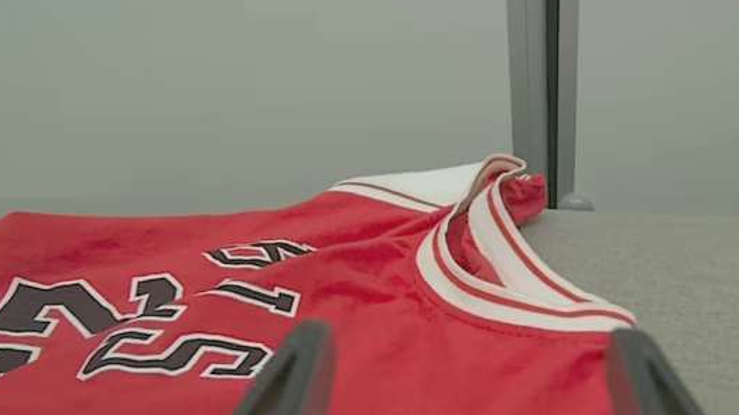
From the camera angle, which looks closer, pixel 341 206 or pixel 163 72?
pixel 341 206

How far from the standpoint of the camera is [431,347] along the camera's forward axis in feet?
0.906

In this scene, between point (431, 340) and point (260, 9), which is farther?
point (260, 9)

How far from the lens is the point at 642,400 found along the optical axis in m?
0.082

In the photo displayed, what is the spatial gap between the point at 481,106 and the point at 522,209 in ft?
1.057

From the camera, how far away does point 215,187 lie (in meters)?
0.859

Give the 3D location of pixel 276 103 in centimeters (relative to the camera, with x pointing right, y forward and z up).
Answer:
(-9.7, 78.0, 10.9)

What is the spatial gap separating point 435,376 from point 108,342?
0.425 feet

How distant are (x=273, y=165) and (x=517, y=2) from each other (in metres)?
0.328

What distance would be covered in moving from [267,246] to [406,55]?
39.7 centimetres

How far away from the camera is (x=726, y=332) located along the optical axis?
10.79 inches

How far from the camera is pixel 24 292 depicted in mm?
329

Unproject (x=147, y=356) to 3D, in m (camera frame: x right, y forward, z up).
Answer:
(-0.083, 0.268, -0.057)

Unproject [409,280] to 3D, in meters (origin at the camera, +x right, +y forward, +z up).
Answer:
(0.018, 0.324, -0.034)

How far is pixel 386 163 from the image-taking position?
0.762 metres

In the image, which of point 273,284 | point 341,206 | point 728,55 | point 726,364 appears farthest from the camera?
point 728,55

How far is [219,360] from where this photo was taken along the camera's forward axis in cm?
27.0

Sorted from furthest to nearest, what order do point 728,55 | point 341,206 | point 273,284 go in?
point 728,55 > point 341,206 > point 273,284

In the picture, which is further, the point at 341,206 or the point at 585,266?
the point at 341,206

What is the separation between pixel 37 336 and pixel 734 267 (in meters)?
0.322

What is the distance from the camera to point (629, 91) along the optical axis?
642mm

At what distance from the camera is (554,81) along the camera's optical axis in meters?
0.675

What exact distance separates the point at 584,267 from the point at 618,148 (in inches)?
14.33
